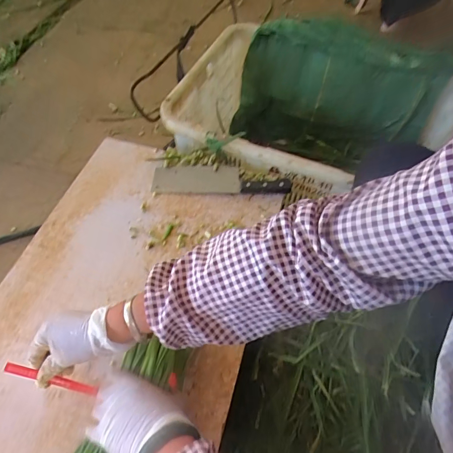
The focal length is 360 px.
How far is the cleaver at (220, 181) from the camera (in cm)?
71.0
